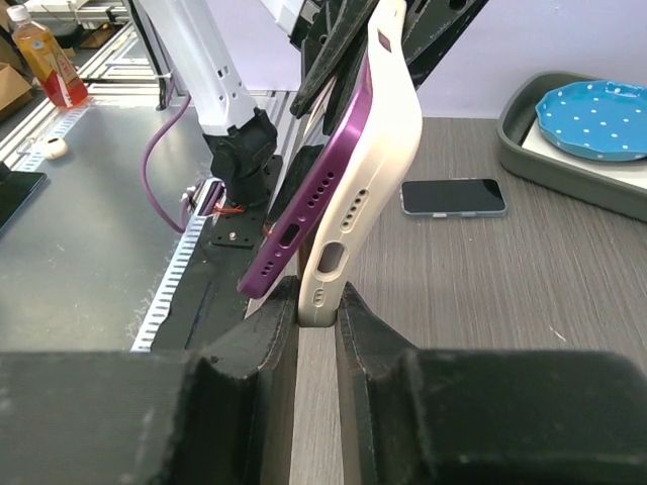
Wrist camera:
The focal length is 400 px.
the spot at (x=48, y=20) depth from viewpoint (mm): 1183
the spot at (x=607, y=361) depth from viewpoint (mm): 35
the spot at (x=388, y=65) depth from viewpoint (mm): 101
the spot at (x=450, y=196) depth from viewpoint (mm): 595
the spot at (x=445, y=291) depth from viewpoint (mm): 499
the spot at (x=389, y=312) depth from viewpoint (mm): 485
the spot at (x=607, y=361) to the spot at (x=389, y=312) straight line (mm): 460
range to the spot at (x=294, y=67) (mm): 785
